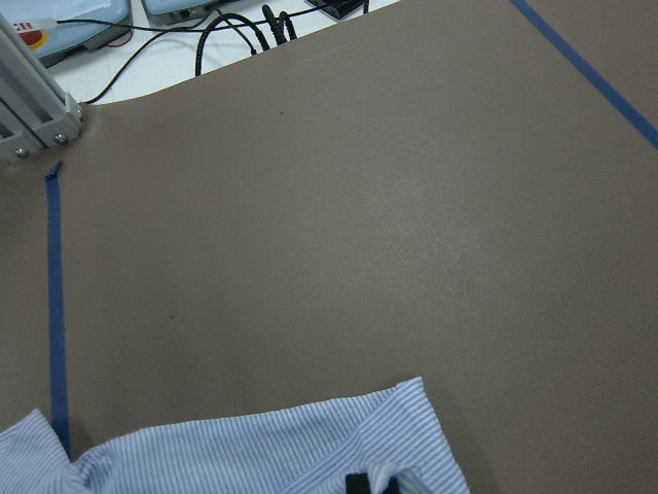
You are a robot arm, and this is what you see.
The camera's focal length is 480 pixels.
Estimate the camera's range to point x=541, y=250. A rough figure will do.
The depth is 0.28 metres.
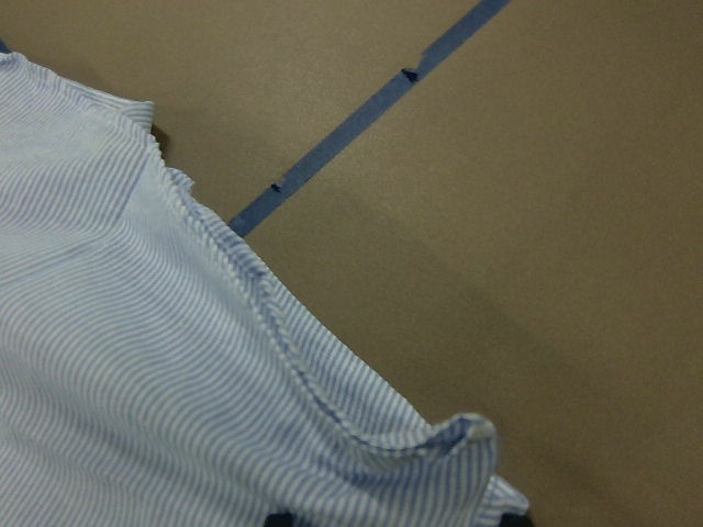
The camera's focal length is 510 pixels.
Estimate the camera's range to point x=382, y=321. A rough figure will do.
The depth is 0.18 metres.
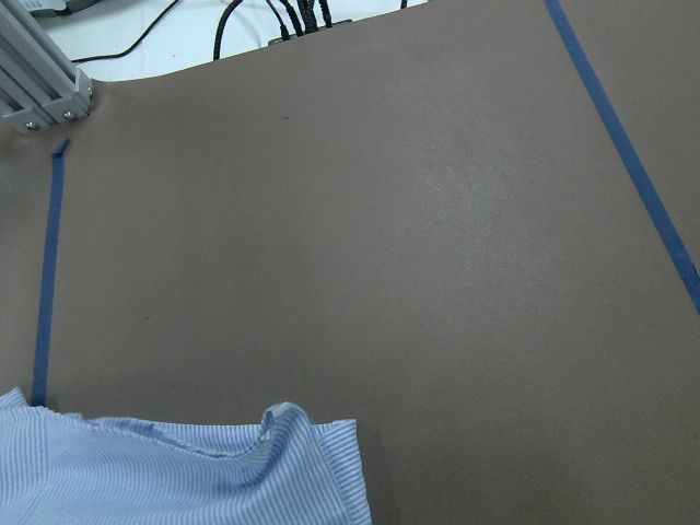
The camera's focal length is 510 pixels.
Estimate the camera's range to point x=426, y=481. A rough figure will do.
The depth is 0.26 metres.
